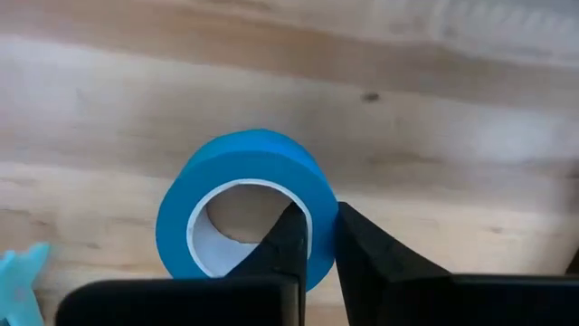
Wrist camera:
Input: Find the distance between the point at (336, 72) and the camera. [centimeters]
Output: 10.8 centimeters
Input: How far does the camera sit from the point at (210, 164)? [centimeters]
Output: 9.1 centimeters
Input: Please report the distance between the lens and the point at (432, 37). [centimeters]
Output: 10.6 centimeters
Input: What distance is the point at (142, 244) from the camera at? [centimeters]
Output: 12.4 centimeters
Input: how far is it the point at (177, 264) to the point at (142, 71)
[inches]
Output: 2.7 inches
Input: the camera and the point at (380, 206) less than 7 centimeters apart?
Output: no
